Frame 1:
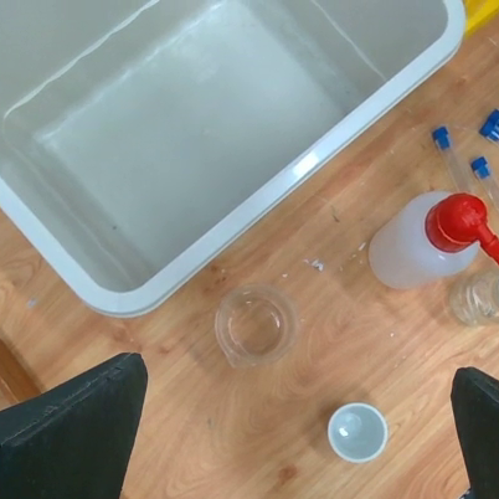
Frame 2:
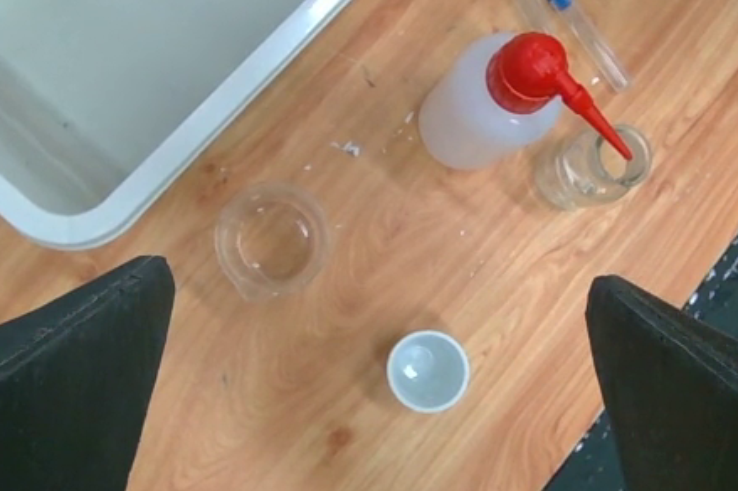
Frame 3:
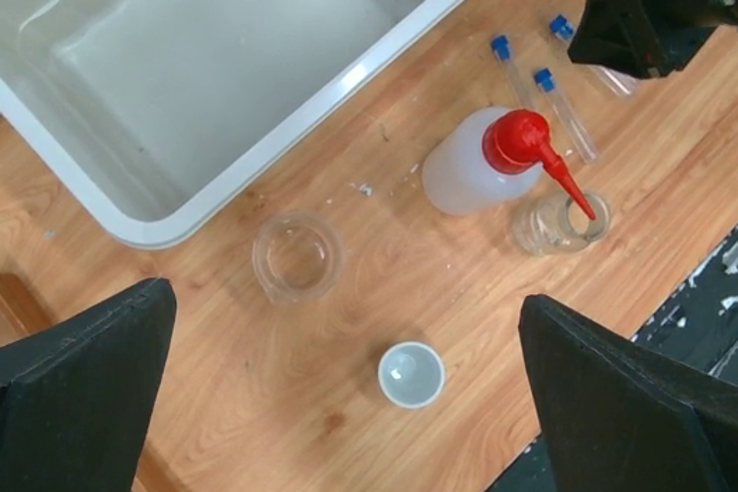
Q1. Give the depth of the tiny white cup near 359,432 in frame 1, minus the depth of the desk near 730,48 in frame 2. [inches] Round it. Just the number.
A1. -3

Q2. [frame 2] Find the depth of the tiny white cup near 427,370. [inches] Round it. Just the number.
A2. 16

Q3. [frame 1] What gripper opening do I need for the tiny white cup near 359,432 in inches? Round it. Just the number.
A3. 2

